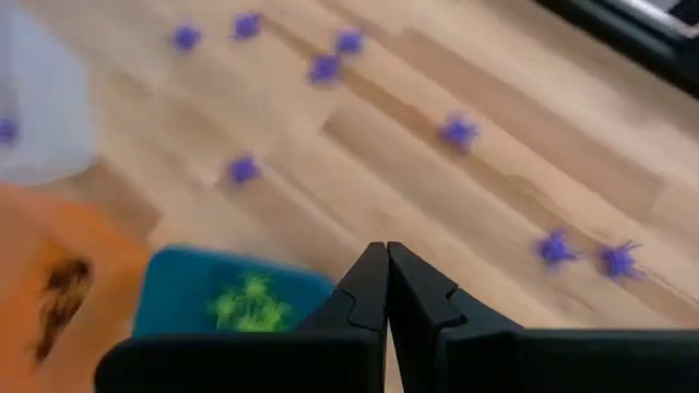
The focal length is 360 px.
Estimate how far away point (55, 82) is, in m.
0.327
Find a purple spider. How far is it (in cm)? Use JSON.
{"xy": [615, 255], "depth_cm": 25.1}
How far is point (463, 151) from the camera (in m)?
0.273
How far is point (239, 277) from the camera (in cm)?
28.1
